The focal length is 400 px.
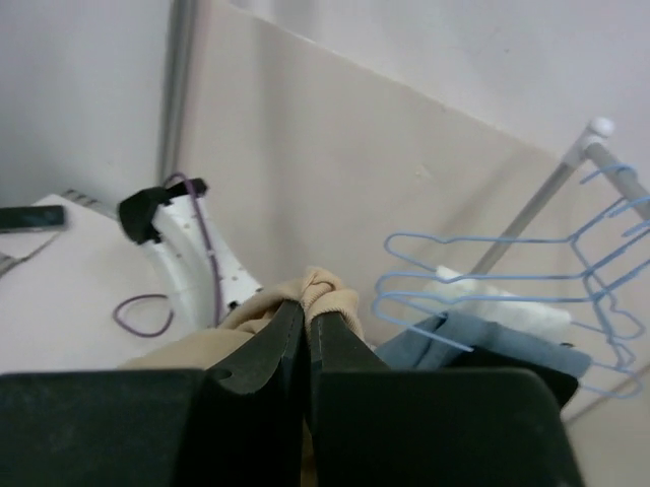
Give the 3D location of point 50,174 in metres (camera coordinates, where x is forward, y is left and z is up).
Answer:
(0.988, 0.689, 0.180)

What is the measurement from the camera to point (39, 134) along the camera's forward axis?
0.931m

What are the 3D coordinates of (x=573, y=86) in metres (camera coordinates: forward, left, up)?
(0.575, -0.357, 0.232)

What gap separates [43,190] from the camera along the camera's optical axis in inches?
40.31

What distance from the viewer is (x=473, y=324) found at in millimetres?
468

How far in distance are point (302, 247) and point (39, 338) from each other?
506 millimetres

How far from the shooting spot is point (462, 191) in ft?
2.279

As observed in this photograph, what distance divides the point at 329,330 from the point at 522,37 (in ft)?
2.047

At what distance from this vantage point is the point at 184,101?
0.719 metres

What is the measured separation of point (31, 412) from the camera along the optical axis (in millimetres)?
32

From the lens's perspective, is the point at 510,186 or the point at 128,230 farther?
the point at 510,186

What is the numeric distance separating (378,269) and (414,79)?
371mm

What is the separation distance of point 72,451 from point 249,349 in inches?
2.38

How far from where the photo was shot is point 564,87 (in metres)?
0.578

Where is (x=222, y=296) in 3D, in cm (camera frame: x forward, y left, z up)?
(51.8, 13.4, -6.5)

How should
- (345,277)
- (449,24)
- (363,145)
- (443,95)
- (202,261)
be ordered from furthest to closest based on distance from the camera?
1. (345,277)
2. (363,145)
3. (443,95)
4. (449,24)
5. (202,261)

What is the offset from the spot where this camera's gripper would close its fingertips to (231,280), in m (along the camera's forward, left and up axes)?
(0.382, 0.122, -0.026)

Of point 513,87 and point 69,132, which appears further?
point 69,132

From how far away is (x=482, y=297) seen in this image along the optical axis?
536mm

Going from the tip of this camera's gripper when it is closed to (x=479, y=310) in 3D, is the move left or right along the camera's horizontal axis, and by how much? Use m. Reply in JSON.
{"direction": "right", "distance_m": 0.210}

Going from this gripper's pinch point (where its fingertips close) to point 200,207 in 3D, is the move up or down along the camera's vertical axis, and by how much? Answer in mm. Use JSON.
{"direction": "up", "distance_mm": 74}

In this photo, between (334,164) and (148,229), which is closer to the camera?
(148,229)

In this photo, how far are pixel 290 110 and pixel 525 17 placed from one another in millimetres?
377

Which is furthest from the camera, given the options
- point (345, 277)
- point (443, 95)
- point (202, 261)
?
point (345, 277)

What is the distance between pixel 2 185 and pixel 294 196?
843 millimetres

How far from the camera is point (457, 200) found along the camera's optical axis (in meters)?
0.705

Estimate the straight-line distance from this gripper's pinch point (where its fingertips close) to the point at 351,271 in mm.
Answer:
705
